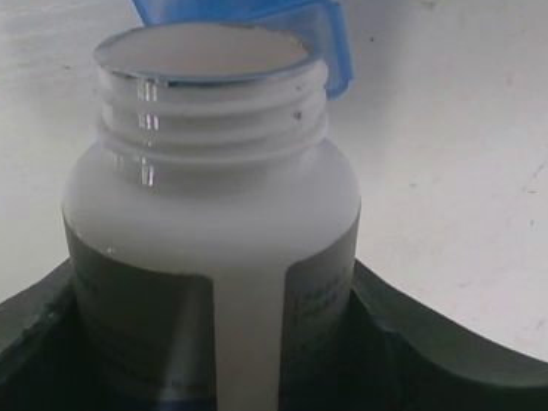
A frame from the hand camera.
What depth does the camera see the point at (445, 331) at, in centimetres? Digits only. 9.3
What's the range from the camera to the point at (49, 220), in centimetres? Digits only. 19.0
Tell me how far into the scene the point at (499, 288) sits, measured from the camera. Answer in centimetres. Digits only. 25.3
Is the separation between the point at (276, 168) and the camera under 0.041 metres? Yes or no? no
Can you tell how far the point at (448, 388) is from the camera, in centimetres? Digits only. 6.8
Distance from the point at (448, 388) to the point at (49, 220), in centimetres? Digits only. 15.6
